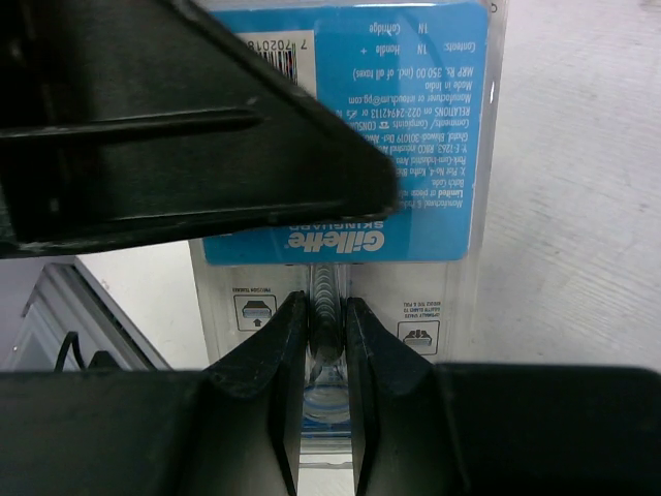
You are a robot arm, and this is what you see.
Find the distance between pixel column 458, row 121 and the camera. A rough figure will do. 11 centimeters.
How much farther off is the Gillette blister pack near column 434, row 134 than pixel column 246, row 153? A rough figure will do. Around 2 centimeters deeper.
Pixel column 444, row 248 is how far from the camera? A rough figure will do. Somewhere near 12 centimeters.
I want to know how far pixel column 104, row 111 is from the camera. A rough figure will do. Pixel column 104, row 111 sits about 9 centimeters away.
